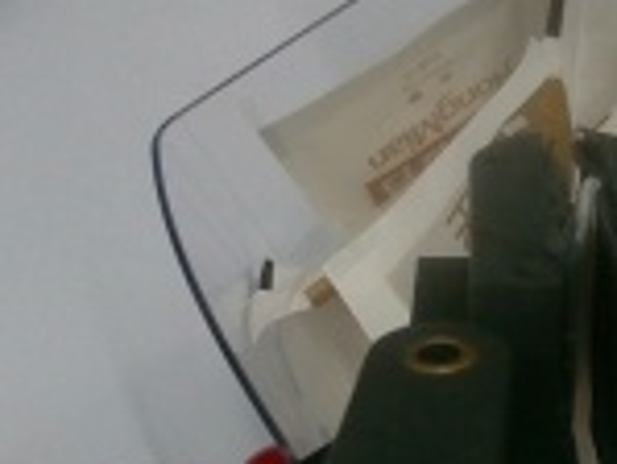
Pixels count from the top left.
Operator: What's the camera's distance to the surface at (x=134, y=68), in cm?
Robot: I'd say 27.2 centimeters.
Operator: Depth comparison between the surface at (x=420, y=449) and the surface at (x=126, y=457): which is farther?
Robot: The surface at (x=126, y=457) is the more distant one.
Operator: Report the point-to-point distance between the surface at (x=126, y=457) and the surface at (x=420, y=449). Report lengths in cm.
Robot: Around 14.6 centimeters.
Operator: Is the surface at (x=238, y=275) nearer to the camera than the surface at (x=105, y=26), or the other way round?
Robot: The surface at (x=238, y=275) is closer.
Operator: Please compute the straight-line distance between the surface at (x=22, y=333) and the surface at (x=238, y=275). Report lengths in cm.
Robot: Best guess: 5.9 centimeters.
